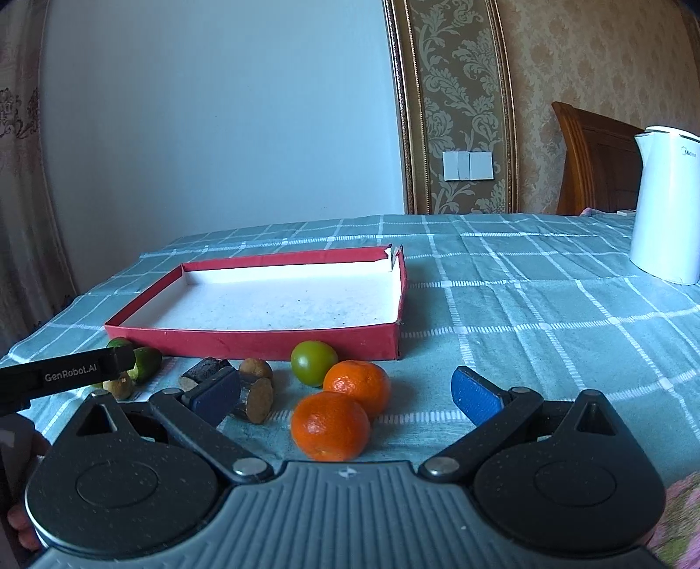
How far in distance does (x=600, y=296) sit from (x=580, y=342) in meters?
0.114

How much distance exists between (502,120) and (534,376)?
3.032ft

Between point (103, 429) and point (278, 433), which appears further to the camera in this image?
point (278, 433)

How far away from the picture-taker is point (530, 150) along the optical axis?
92.3cm

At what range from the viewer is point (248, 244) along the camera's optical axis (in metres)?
0.610

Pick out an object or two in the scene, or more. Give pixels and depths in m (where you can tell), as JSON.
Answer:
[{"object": "white kettle", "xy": [667, 206]}, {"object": "wooden chair", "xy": [595, 162], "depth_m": 0.853}]

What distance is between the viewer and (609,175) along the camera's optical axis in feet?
2.888

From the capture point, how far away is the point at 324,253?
0.415 m

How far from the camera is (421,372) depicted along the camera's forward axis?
0.773 feet

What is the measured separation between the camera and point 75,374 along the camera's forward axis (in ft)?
0.411

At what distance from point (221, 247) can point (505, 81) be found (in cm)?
95.1

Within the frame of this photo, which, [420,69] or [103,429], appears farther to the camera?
[420,69]

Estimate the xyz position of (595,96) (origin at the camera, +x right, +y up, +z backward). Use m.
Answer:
(1.019, 0.797, -0.860)

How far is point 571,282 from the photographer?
337 millimetres

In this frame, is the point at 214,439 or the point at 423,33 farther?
the point at 423,33

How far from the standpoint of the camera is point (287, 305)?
358 millimetres

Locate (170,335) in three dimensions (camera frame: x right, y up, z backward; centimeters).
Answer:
(-15.9, -3.9, -26.3)

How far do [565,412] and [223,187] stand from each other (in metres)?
0.977
